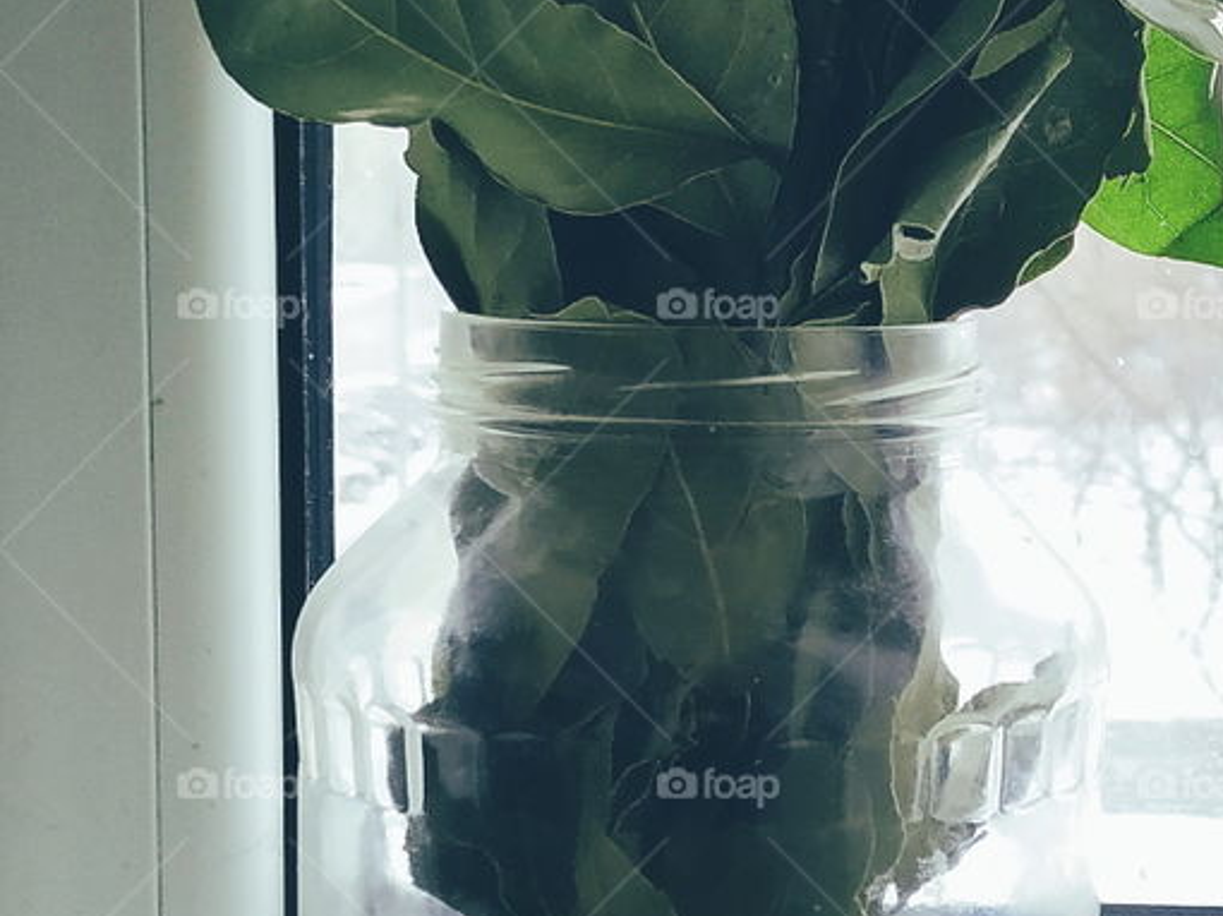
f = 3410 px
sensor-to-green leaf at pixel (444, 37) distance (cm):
49.1
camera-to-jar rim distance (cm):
52.4
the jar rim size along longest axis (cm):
8.3
